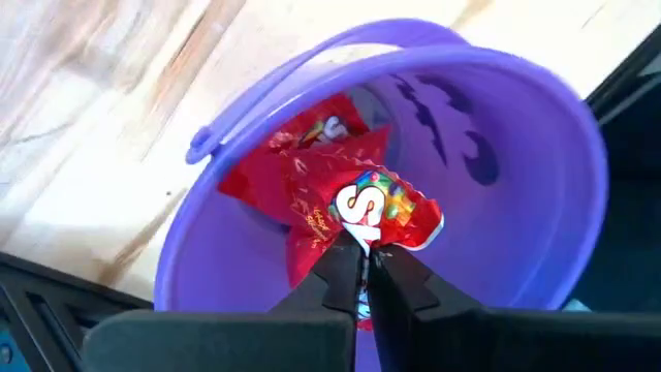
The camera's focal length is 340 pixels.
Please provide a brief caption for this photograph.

Gripper reaching into a purple bucket

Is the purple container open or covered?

The purple container is open at the top.

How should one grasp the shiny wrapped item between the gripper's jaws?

Gently, to avoid tearing the wrapper

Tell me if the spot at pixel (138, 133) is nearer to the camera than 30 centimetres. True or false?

true

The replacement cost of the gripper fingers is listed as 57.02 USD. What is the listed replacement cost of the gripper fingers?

57.02 USD

